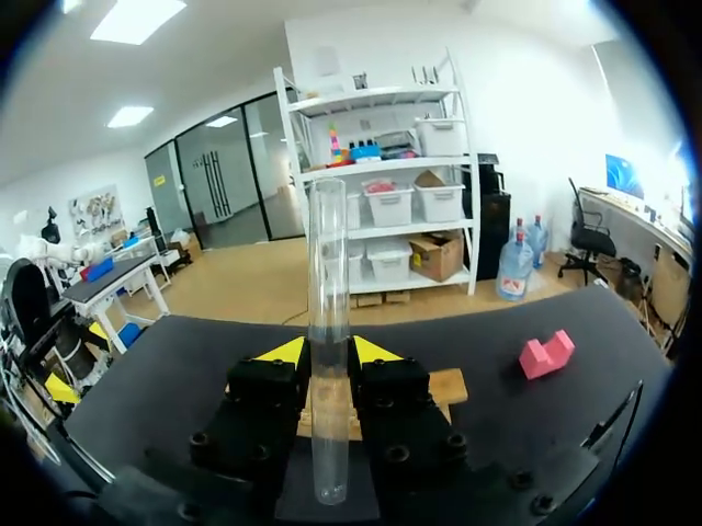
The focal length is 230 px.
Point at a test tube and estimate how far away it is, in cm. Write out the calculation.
Pixel: (327, 331)
Opposite edges: (309, 342), (347, 341)
Size in the image = √((347 - 309)² + (342 - 341)²) = 38 px
Real size ≈ 1.6 cm
Distance from the camera = focal length × real size / size in the image = 230 × 1.6 / 38 = 9.7 cm
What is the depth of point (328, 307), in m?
0.094
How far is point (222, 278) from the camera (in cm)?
259.7
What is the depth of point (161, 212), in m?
3.773
